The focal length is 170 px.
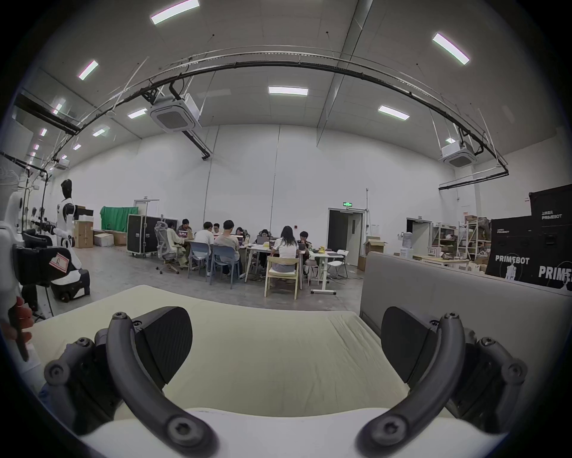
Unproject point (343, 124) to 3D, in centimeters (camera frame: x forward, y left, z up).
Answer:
(574.0, -229.2, 418.0)

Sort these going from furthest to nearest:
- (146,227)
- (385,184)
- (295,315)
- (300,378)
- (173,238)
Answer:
1. (385,184)
2. (146,227)
3. (173,238)
4. (295,315)
5. (300,378)

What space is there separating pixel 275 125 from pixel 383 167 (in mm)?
4920

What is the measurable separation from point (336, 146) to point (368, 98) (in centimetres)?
245.9

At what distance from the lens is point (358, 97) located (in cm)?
407.1

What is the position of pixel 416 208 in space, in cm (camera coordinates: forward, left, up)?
(630.6, -599.8, 96.4)

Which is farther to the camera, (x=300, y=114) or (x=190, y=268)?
(x=300, y=114)

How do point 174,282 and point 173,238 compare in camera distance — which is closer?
point 174,282

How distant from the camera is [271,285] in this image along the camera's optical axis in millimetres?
3437

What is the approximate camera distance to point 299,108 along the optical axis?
5.150 metres

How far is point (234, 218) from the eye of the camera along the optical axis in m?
6.007

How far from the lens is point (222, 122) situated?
5975 millimetres

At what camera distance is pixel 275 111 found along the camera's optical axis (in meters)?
5.384

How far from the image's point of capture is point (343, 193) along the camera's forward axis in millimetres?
6178

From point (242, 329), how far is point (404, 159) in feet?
29.077

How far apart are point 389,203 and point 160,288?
311.45 inches

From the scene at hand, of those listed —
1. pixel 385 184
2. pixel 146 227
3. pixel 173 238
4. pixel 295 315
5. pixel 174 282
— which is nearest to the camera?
pixel 295 315

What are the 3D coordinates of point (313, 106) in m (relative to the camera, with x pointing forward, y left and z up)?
(4.927, -0.976, 4.324)

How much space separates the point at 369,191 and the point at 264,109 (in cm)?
515.2

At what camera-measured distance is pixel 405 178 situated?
20.673 ft

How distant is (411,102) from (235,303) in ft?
23.890

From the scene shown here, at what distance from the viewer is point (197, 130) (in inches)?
230.08

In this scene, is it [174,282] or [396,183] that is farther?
[396,183]
